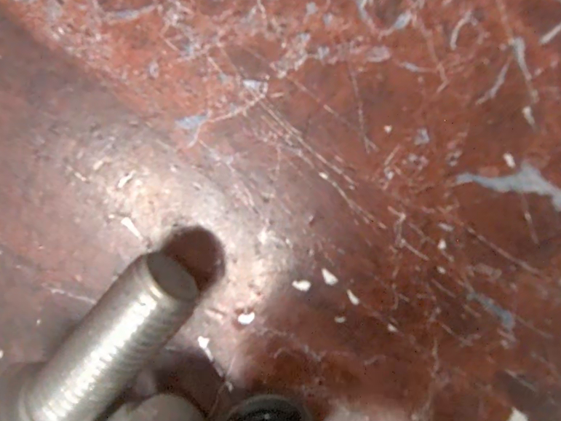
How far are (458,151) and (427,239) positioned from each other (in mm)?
17

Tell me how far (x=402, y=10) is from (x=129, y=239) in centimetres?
7.2

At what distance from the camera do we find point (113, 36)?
0.328 ft

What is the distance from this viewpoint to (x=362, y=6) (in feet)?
0.279

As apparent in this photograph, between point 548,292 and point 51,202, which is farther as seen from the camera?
point 51,202

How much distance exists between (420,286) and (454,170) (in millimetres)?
23

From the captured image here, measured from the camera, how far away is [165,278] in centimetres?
10.0

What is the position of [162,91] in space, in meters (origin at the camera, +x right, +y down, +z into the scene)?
(-0.023, -0.023, 0.100)

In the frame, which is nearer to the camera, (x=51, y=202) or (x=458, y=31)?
(x=458, y=31)

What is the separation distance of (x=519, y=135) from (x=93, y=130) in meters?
0.085

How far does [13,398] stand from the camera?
109mm

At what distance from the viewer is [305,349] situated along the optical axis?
4.21 inches

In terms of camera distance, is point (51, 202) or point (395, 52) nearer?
point (395, 52)

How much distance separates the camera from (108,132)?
106 millimetres

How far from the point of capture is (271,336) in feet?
0.355

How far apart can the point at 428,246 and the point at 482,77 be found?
0.031 metres

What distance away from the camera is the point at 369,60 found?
87 mm

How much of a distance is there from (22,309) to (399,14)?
0.349 feet

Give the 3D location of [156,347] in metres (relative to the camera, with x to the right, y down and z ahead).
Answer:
(-0.024, 0.025, 0.103)

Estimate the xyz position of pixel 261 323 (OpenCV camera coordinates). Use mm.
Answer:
(-4, 22, 108)

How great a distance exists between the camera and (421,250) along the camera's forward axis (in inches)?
3.70
